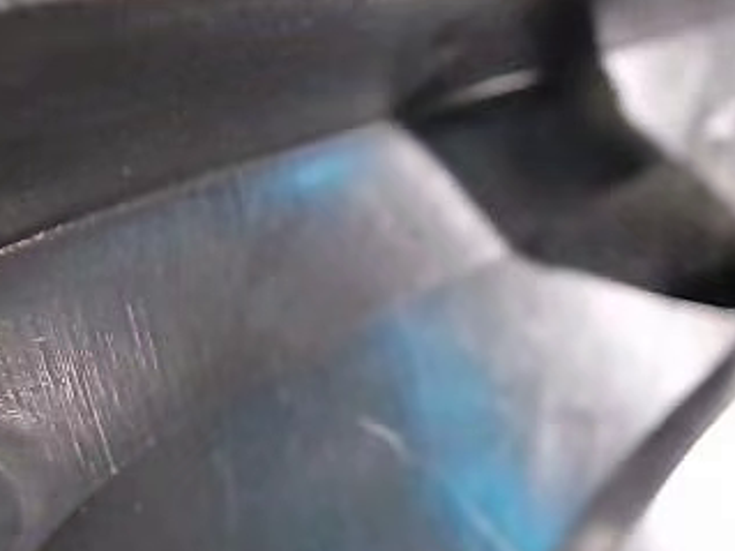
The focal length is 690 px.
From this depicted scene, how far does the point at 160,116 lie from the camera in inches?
3.60

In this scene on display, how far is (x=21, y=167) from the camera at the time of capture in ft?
0.307

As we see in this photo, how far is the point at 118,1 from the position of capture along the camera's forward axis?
56 mm

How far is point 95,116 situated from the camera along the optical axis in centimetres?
9.1

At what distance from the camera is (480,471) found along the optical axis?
8.8 cm

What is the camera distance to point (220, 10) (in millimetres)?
58

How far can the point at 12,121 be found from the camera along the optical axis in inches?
3.40

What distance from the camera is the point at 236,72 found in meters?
0.072

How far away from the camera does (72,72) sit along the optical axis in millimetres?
79
